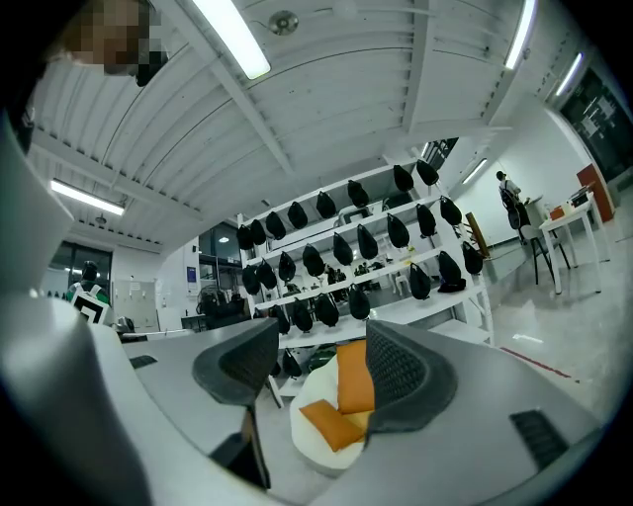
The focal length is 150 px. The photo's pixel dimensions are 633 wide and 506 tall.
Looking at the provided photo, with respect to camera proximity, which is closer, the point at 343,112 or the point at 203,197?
the point at 343,112

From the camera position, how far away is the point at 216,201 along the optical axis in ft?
8.040

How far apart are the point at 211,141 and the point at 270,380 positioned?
2.730 metres

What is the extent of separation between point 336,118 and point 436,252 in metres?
1.987

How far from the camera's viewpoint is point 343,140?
78.73 inches

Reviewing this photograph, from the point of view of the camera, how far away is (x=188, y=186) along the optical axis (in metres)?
1.891

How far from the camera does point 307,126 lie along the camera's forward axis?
1.649 meters

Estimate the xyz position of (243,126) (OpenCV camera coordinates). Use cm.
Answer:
(-88.2, -145.0, 138.9)

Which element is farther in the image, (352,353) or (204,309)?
(204,309)

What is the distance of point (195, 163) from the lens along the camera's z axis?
5.189 ft

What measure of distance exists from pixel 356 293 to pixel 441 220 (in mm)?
1319

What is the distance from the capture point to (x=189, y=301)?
344.8cm

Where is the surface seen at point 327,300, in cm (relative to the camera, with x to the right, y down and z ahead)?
(7.6, 39.1, 106.8)

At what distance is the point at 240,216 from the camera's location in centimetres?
154.3

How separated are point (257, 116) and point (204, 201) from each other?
76.70 inches

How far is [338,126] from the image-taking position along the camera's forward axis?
1735 millimetres

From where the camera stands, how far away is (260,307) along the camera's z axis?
1250 mm

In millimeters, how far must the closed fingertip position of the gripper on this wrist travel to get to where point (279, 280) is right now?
1917

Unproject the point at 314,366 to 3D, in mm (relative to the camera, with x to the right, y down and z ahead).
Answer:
(-34, 1110, 1191)

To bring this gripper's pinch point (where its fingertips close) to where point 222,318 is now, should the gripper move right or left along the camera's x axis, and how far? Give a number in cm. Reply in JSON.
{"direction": "left", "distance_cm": 142.4}

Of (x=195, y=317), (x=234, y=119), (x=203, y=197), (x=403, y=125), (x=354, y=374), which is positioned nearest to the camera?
(x=354, y=374)

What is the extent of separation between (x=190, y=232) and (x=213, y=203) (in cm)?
110.9

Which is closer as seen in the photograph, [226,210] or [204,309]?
[226,210]

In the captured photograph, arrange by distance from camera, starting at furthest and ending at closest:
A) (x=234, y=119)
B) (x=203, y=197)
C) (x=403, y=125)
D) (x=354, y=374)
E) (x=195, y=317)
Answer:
(x=195, y=317) > (x=203, y=197) > (x=403, y=125) > (x=234, y=119) > (x=354, y=374)

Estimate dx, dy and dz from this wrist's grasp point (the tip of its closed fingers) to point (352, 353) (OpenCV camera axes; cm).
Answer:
(25.9, 70.8, 83.0)

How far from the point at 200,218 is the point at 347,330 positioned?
10.745ft

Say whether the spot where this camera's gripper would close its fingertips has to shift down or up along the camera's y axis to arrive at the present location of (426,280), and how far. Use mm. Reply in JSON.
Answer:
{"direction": "down", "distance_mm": 176}
